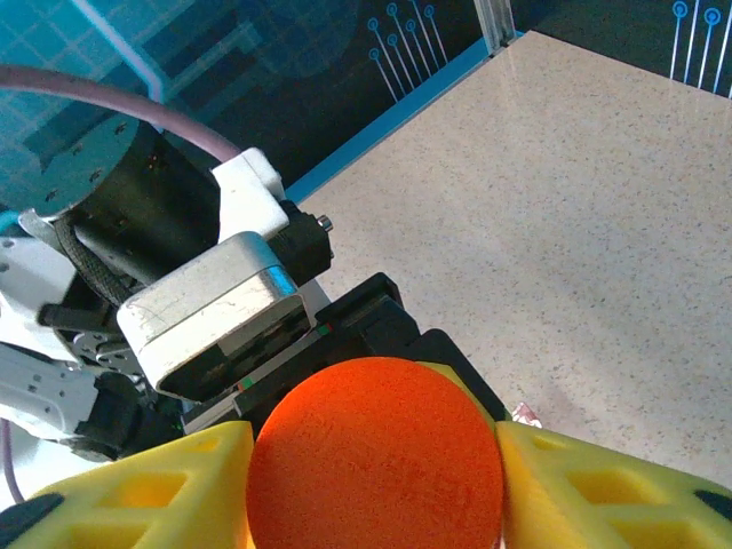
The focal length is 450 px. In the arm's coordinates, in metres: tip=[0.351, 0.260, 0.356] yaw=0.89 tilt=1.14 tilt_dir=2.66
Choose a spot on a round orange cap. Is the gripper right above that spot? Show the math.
Round orange cap: at (376, 459)
Spot straight below the gripper: (374, 445)
Offset right in the image ~ 0.004 m
Offset up in the image ~ -0.005 m
Image right, in the arm's axes = (cos(yaw), sin(yaw)) = (cos(0.89), sin(0.89)) = (0.629, 0.777)
Image up, in the arm's axes = (-sin(yaw), cos(yaw)) = (-0.777, 0.629)
Move = offset right * image right + offset up * image up = 0.004 * (0.629, 0.777) + (-0.005) * (-0.777, 0.629) = (0.006, 0.000) m
Target = tip + move = (0.351, 0.260) + (0.006, 0.000) = (0.357, 0.260) m
Length of the move = sqrt(0.006**2 + 0.000**2) = 0.006 m
Lined up (within 0.02 m)? 0.006 < 0.02, so yes
